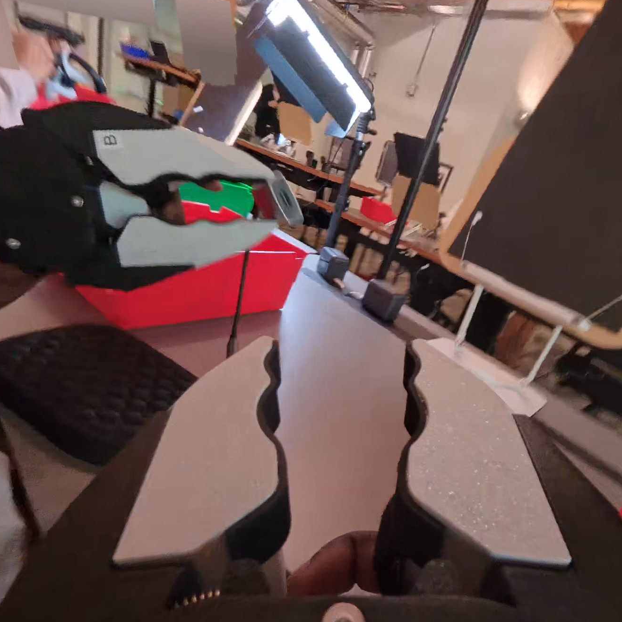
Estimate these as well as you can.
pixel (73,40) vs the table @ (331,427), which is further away pixel (73,40)
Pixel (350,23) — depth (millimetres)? 5447mm
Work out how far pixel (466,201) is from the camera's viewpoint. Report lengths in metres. 0.667m
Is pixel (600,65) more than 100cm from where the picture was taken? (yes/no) no
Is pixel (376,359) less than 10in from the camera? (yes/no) no
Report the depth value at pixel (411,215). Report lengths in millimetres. 2244mm
